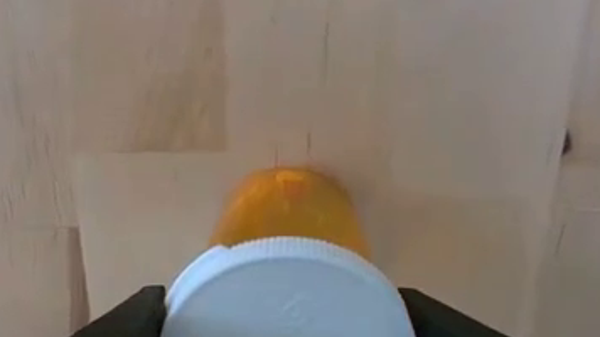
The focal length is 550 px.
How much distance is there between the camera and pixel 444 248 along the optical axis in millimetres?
163

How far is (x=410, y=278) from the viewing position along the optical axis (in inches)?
6.50

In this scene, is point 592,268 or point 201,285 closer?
point 201,285

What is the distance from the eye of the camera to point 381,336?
9.0cm

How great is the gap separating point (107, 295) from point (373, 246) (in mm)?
83

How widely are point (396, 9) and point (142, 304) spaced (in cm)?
9.8

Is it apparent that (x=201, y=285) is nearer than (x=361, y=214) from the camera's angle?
Yes

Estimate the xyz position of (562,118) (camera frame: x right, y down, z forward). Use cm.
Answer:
(6.9, -1.3, 15.5)

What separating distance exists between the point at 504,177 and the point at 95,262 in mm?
121

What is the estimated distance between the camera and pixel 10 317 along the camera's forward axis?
16.2cm

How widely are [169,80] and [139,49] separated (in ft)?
0.04

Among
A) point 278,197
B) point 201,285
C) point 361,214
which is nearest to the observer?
point 201,285

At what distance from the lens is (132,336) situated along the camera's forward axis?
0.08m

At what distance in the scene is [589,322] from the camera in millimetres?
173

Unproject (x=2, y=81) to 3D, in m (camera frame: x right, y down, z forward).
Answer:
(-0.081, -0.024, 0.143)

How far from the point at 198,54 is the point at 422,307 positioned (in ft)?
0.29

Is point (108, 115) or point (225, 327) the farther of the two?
point (108, 115)

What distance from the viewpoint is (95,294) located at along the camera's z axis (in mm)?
162

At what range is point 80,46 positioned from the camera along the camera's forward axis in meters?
0.14

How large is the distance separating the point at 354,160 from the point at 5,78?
0.322ft

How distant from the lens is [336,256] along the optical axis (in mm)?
89

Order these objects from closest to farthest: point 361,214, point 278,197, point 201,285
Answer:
point 201,285 < point 278,197 < point 361,214

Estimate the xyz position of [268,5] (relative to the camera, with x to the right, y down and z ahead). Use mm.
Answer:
(-8, -41, 143)
